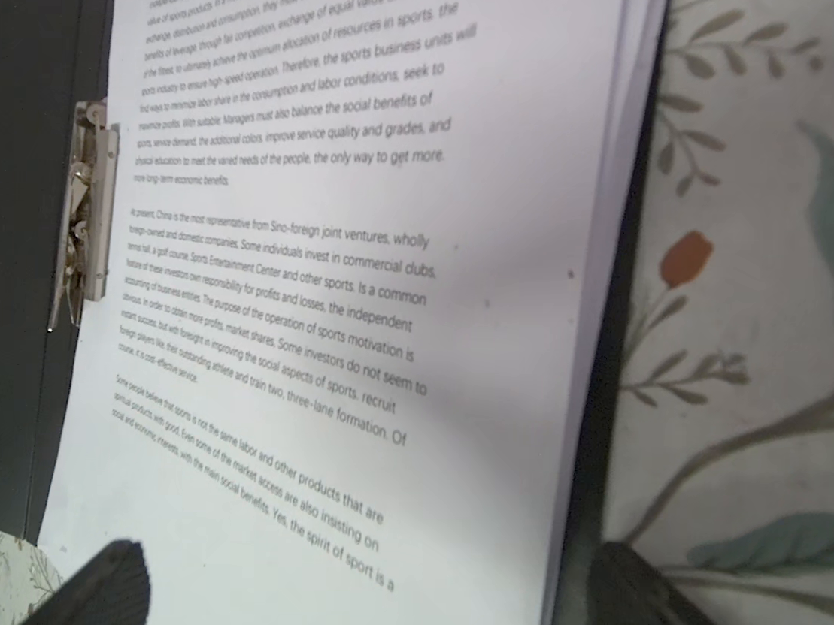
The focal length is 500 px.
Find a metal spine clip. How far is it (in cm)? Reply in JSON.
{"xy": [81, 267], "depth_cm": 22.7}
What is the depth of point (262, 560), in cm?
15.3
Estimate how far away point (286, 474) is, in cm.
14.9
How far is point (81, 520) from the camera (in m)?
0.220
